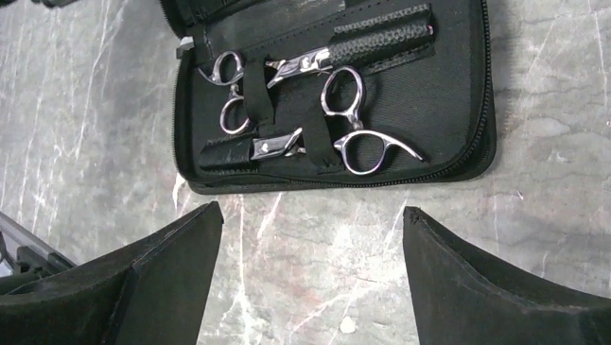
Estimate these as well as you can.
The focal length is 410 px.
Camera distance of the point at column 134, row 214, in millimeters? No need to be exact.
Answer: about 377 millimeters
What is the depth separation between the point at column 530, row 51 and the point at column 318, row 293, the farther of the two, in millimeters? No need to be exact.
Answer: about 78 millimeters
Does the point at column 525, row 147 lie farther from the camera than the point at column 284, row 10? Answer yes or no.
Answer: no
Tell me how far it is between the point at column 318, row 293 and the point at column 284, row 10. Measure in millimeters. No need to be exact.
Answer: about 167 millimeters
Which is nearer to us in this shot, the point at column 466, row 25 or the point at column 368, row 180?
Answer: the point at column 466, row 25
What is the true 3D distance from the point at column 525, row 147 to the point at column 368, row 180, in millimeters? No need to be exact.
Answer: about 72 millimeters
